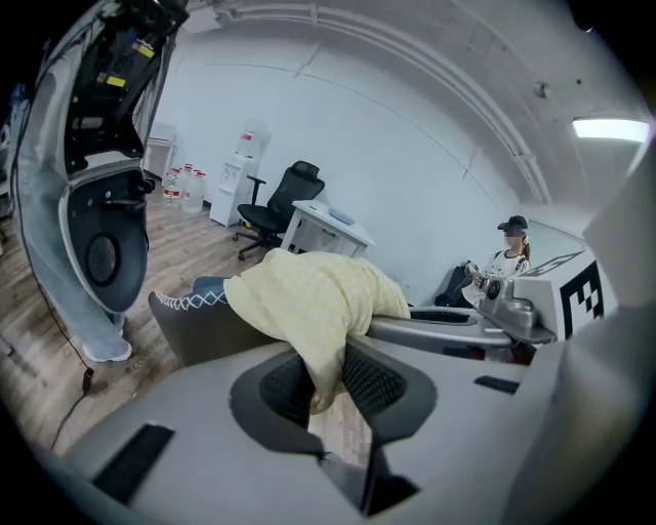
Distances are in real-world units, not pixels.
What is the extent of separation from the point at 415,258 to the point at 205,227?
102.04 inches

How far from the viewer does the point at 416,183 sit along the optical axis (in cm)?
155.1

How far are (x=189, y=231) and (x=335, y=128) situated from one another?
1.897 metres

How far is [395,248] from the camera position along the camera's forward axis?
187.1 cm

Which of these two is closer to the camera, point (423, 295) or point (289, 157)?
point (289, 157)

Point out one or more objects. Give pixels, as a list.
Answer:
- cloth (317,309)

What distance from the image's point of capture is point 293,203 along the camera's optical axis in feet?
3.006

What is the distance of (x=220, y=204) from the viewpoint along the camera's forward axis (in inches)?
59.93

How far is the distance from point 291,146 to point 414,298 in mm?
2650

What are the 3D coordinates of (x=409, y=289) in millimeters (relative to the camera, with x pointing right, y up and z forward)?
(1184, -406, 2096)

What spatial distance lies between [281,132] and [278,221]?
110.1cm

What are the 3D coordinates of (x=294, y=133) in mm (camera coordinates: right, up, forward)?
(-384, 1455, 1435)

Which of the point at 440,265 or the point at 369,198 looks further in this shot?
the point at 440,265

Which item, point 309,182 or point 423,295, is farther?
point 423,295

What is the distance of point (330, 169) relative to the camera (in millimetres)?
1579

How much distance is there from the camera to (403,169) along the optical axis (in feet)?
4.953

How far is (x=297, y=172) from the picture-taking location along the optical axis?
4.995ft

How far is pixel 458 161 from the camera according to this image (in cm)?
138.6
